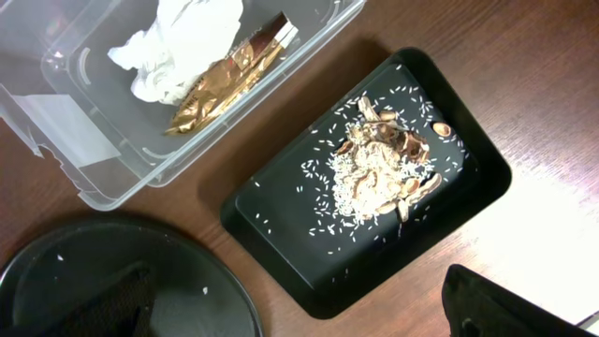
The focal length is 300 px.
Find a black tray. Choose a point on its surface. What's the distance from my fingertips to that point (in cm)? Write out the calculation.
Where the fingertips would meet: at (296, 279), depth ≈ 9.5 cm
Black tray: at (328, 268), depth ≈ 38.2 cm
Ahead = object depth − fingertip depth = 38.2 − 9.5 = 28.7 cm
Right of the fingertips ≈ 3.9 cm
Down from the fingertips ≈ 9.2 cm
Straight-line distance = √(ahead² + right² + down²) = √(28.7² + 3.9² + 9.2²) = 30.4 cm
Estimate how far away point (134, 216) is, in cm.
38.0
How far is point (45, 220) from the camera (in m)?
0.386
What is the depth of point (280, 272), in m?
0.368
